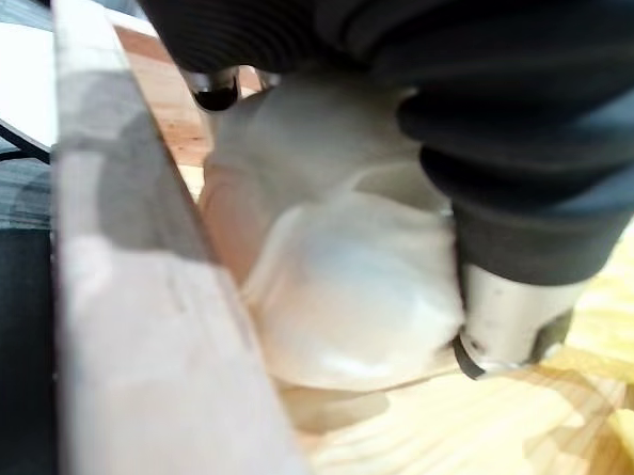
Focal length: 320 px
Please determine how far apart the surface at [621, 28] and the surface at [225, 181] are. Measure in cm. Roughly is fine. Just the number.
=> 10
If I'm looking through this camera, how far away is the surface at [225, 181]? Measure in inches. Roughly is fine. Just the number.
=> 4
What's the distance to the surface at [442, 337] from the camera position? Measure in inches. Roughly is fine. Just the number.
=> 4
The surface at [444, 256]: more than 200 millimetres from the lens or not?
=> No
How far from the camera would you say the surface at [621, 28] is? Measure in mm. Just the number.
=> 45
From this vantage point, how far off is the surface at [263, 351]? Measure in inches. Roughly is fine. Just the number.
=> 4
